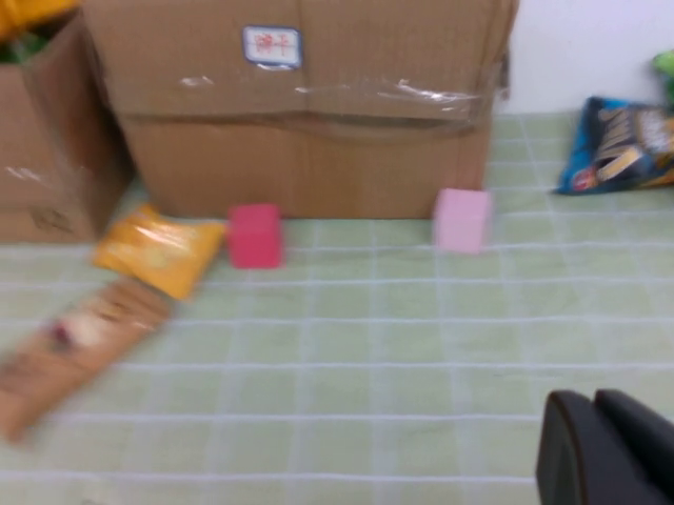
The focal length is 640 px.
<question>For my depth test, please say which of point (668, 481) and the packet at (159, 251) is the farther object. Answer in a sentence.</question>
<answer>The packet at (159, 251) lies farther out.</answer>
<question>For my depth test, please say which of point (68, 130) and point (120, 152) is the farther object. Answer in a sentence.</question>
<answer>Point (120, 152) lies farther out.</answer>
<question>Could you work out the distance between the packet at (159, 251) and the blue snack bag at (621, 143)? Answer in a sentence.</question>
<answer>That's roughly 16.0 inches.</answer>
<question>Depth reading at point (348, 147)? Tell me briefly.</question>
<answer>Roughly 20.0 inches.</answer>
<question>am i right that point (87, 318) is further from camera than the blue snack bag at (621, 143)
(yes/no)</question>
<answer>no</answer>
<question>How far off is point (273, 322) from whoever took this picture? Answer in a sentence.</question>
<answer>It's roughly 18.5 inches from the lens.</answer>
